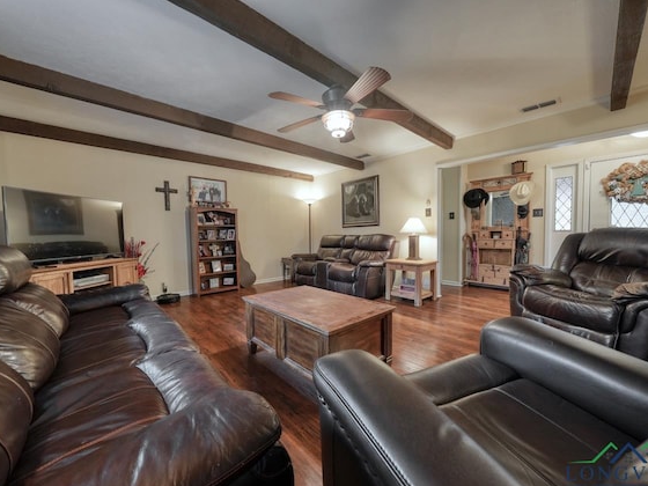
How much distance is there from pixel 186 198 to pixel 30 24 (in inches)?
111

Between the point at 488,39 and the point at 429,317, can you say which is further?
the point at 429,317

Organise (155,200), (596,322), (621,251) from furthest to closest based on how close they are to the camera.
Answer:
(155,200), (621,251), (596,322)

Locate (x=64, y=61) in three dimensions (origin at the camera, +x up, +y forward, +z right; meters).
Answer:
(1.38, 2.09, -1.99)

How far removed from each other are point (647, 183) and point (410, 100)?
344cm

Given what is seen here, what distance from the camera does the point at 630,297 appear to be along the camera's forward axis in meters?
1.80

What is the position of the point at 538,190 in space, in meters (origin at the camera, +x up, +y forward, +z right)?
(0.84, 4.45, 3.45)

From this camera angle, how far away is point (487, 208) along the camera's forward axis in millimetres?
4884

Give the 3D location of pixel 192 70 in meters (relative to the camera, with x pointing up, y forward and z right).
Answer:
(1.41, 2.24, -1.07)

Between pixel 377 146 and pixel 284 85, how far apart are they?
7.25 feet

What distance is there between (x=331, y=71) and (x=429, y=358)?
2349mm

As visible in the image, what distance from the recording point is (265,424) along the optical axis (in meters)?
0.62

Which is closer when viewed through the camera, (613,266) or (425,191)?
(613,266)

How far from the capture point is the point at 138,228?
3.96 metres

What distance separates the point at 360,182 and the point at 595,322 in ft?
12.9

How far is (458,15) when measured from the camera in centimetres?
174

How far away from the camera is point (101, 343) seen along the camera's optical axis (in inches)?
53.7

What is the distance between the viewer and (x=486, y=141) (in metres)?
3.68

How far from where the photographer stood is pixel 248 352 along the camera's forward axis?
7.43 ft

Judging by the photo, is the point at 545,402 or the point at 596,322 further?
the point at 596,322

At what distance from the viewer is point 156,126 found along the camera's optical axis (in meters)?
3.32

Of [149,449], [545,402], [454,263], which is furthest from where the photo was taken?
[454,263]

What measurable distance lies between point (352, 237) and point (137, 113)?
11.6 ft
